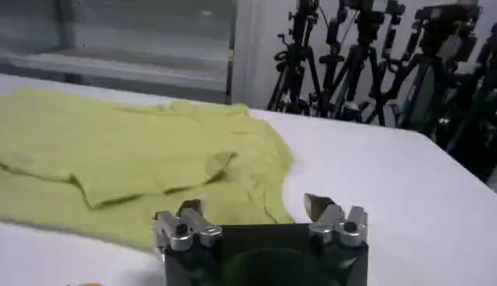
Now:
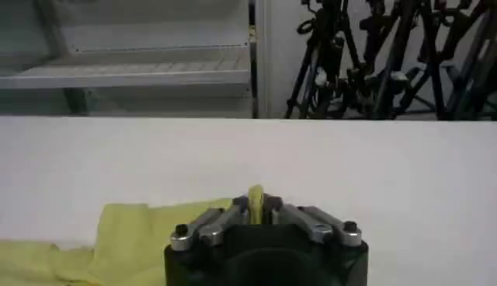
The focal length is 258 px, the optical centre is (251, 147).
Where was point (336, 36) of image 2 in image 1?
[300, 64]
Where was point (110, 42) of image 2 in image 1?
[115, 43]
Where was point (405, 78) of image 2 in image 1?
[357, 108]
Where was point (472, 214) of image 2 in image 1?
[314, 155]
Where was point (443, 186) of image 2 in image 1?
[309, 144]
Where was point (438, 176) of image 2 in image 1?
[309, 140]
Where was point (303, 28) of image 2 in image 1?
[279, 56]
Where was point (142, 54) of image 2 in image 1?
[141, 57]
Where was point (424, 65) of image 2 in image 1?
[374, 100]
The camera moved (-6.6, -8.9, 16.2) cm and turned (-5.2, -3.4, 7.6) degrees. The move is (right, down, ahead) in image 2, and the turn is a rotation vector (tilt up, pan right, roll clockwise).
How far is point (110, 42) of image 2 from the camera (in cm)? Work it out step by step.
Same point in image 1: (115, 43)
Lens distortion: small
Without the rotation = (115, 43) rotated by (5.2, 3.4, -7.6) degrees = (115, 37)
Shift in x = 115 − 110 = 5 px, too small to triangulate
Depth ≈ 115.3 cm
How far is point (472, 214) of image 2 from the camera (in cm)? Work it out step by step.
Same point in image 1: (314, 155)
Lens distortion: small
Without the rotation = (314, 155) rotated by (5.2, 3.4, -7.6) degrees = (330, 122)
Shift in x = 330 − 472 = -142 px
Pixels from centre = 330 − 251 = 79 px
Depth = (focal length × move right − pixels from centre × move ahead) ÷ shift = (258 × (-6.6) − 79 × 16.2) ÷ (-142) = (-1702.8 − 1279.8) ÷ (-142) = -2982.6 ÷ (-142) = 21.0 cm
